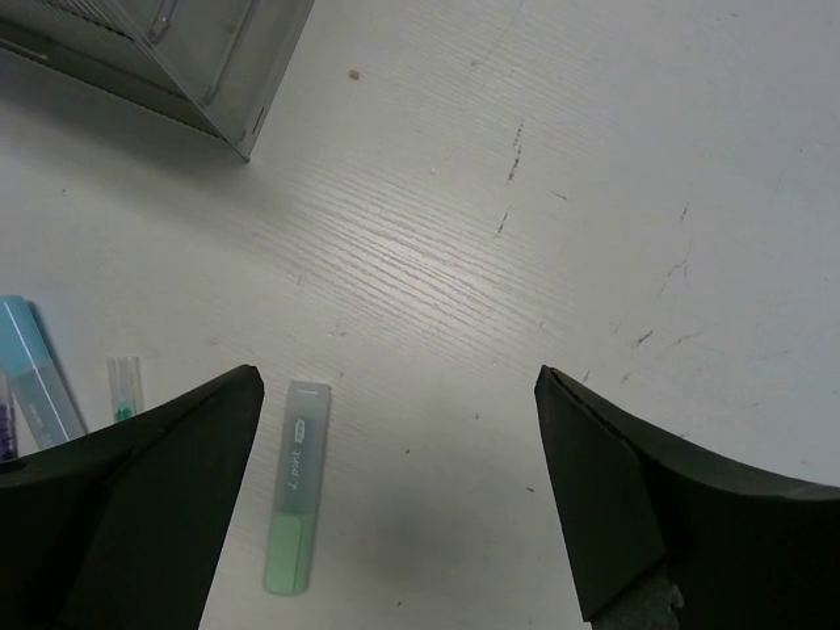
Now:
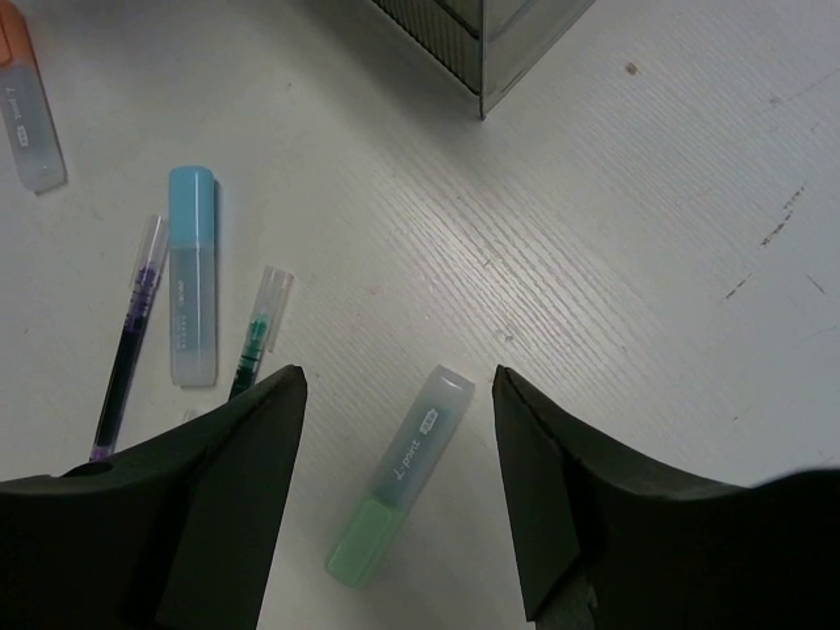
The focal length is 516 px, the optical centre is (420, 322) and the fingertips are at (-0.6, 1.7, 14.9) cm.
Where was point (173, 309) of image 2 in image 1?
[35, 431]
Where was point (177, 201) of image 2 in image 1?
out of view
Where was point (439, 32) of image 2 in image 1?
[170, 105]
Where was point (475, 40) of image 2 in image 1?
[195, 106]
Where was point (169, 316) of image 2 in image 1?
[35, 440]
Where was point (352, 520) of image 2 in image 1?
[270, 540]
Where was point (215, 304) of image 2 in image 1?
[76, 410]
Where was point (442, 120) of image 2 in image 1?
[214, 173]
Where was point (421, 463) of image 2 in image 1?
[308, 469]
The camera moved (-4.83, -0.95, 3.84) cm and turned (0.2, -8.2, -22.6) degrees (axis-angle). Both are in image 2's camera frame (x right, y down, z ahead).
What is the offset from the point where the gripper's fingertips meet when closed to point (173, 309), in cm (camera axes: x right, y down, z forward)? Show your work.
In image 1: (35, 431)
Lens distortion: too large to triangulate
Depth by eye ≈ 27.3 cm
Right of the camera = (x - centre x) · depth / focal length = (173 - 420) · 27.3 / 516 = -13.1 cm
Down from the camera = (y - centre y) · depth / focal length = (309 - 322) · 27.3 / 516 = -0.7 cm
Offset = (right, down, depth) - fingertips = (-13.1, -0.7, 27.3) - (-0.6, 1.7, 14.9) = (-12.5, -2.4, 12.4) cm
Would closing now pinch that exact spot? no
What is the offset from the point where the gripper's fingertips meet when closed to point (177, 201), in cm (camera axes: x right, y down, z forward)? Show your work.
In image 1: out of view, so can't triangulate
Depth by eye ≈ 27.4 cm
Right of the camera = (x - centre x) · depth / focal length = (177 - 420) · 27.4 / 516 = -12.9 cm
Down from the camera = (y - centre y) · depth / focal length = (201 - 322) · 27.4 / 516 = -6.4 cm
Offset = (right, down, depth) - fingertips = (-12.9, -6.4, 27.4) - (-0.6, 1.7, 14.9) = (-12.3, -8.1, 12.5) cm
Would closing now pinch that exact spot? no
